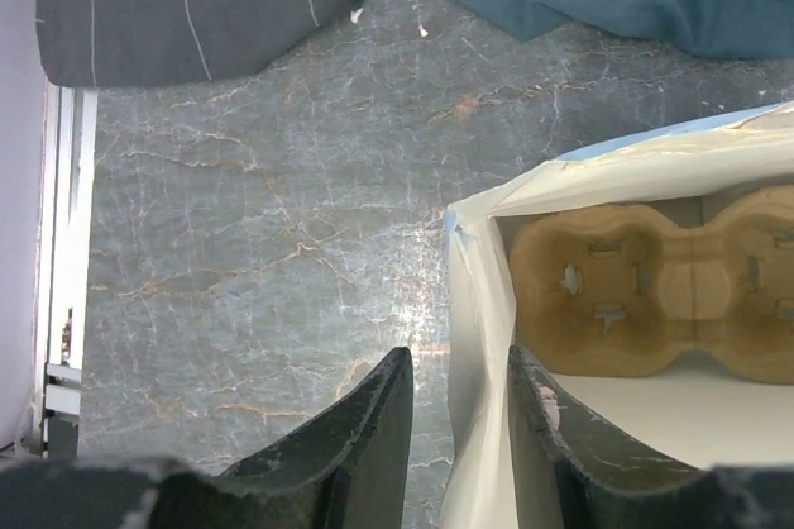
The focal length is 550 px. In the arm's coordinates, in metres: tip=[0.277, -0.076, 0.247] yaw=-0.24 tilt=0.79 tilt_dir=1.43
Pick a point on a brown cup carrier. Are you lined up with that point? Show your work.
Brown cup carrier: at (789, 289)
Where the gripper would land if lowered vertically: (493, 282)
Offset right in the picture ≈ 0.157 m
Offset up in the picture ≈ 0.006 m
Picture right, in the arm's axes = (cos(yaw), sin(yaw)) = (cos(-0.24), sin(-0.24)) = (0.971, -0.238)
Picture up, in the arm's axes = (-sin(yaw), cos(yaw)) = (0.238, 0.971)
Move = offset right × picture right + offset up × picture up = 0.157 × (0.971, -0.238) + 0.006 × (0.238, 0.971) = (0.154, -0.032) m
Target = tip + move = (0.277, -0.076) + (0.154, -0.032) = (0.431, -0.108) m
Length of the move = √(0.154² + (-0.032)²) = 0.157 m
Lined up (within 0.02 m)? 0.157 ≥ 0.02, so no
